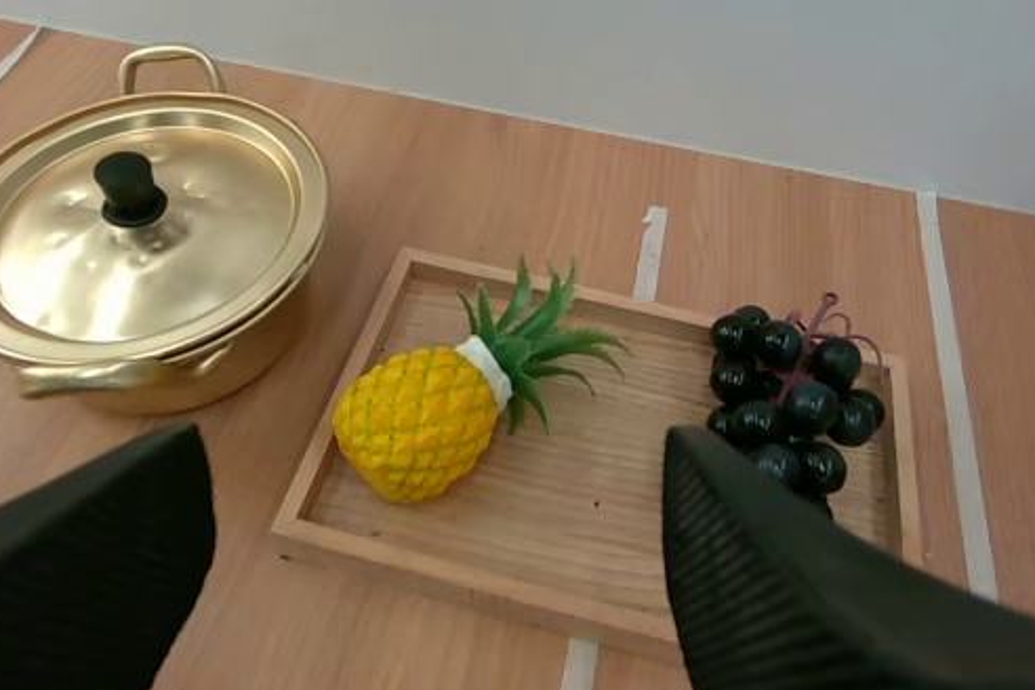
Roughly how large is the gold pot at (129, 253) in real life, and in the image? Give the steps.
True size ≈ 16.7 cm
Edges: (16, 369), (282, 118)
Apparent size = √((282 - 16)² + (369 - 118)²) = 366 px
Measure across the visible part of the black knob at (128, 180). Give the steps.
True size ≈ 3.2 cm
Edges: (122, 153), (138, 225)
Apparent size = √((138 - 122)² + (225 - 153)²) = 74 px
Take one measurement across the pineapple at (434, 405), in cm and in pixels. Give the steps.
True size ≈ 10.3 cm
Edges: (350, 460), (556, 326)
Apparent size = √((556 - 350)² + (460 - 326)²) = 246 px
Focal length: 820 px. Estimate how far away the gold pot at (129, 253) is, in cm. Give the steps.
Depth = focal length · true size / apparent size = 820 · 16.7 / 366 = 37.4 cm
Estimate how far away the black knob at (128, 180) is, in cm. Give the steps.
Depth = focal length · true size / apparent size = 820 · 3.2 / 74 = 35.5 cm
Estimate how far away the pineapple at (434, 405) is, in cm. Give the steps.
Depth = focal length · true size / apparent size = 820 · 10.3 / 246 = 34.3 cm
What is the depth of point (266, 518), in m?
0.36
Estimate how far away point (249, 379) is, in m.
0.39
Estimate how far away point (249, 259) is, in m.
0.36
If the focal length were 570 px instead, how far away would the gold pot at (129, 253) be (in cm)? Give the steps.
Depth = focal length · true size / apparent size = 570 · 16.7 / 366 = 26.0 cm
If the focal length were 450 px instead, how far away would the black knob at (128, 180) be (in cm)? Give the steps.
Depth = focal length · true size / apparent size = 450 · 3.2 / 74 = 19.5 cm
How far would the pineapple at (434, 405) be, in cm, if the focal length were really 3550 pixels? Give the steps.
Depth = focal length · true size / apparent size = 3550 · 10.3 / 246 = 148.6 cm
